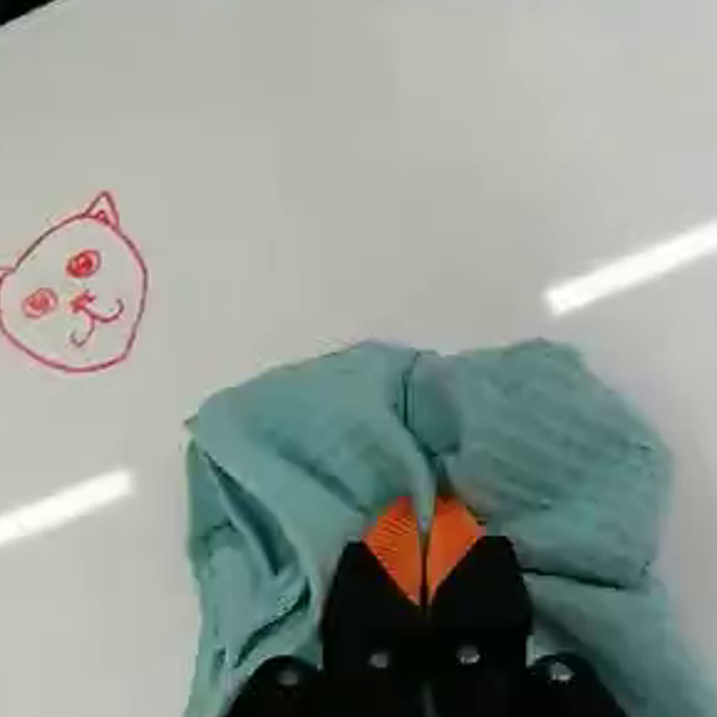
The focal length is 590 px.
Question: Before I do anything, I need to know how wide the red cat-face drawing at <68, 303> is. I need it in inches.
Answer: 2.8 inches

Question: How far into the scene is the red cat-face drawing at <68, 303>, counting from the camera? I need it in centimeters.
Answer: 27.2 centimeters

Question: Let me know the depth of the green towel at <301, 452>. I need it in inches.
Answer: 7.6 inches

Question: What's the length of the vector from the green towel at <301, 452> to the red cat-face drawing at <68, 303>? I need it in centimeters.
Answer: 15.9 centimeters

